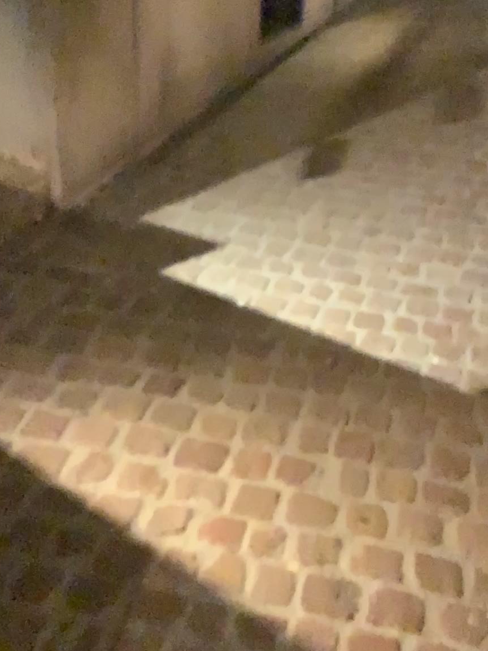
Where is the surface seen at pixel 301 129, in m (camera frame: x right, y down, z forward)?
(0.24, -0.81, 3.74)

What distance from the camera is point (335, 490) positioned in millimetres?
1854

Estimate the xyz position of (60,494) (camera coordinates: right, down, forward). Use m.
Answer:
(-0.36, 0.33, 1.81)

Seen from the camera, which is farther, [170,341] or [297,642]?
[170,341]

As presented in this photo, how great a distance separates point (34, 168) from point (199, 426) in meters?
1.34

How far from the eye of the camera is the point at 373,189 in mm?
3207

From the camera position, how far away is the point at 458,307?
2484mm

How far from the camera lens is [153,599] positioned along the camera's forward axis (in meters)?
1.60

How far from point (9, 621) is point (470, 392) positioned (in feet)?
3.80

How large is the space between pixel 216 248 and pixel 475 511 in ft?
4.12

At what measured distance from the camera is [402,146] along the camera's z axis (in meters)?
3.58

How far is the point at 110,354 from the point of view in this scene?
2245 millimetres

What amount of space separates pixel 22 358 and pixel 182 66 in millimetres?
1904

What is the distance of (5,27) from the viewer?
2828mm

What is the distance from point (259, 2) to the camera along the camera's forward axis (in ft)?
14.8

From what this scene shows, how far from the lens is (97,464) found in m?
1.89

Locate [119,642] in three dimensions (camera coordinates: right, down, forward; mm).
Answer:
(-205, 523, 1526)

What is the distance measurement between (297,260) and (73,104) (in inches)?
37.0

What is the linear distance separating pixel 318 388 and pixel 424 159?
1.62m
